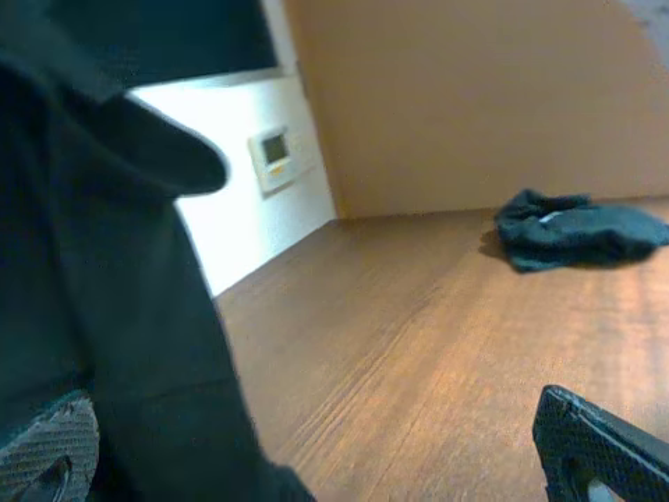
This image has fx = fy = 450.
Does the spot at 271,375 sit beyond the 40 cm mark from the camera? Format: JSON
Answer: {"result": true}
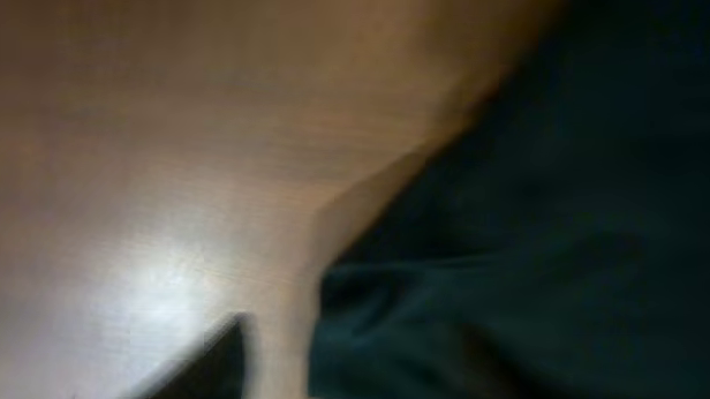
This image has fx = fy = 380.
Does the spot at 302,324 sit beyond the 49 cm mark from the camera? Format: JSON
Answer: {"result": false}
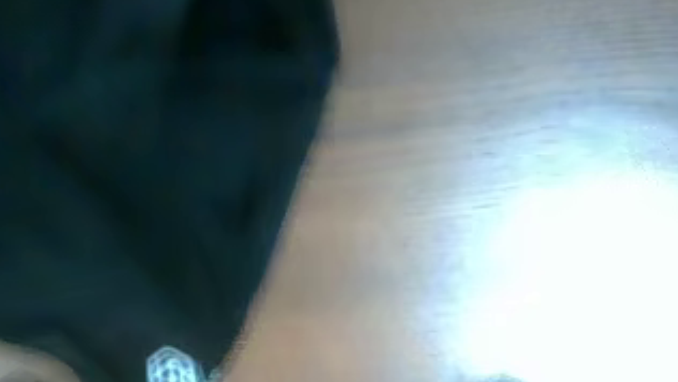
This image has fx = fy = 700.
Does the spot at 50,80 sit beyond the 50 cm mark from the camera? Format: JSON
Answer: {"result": false}
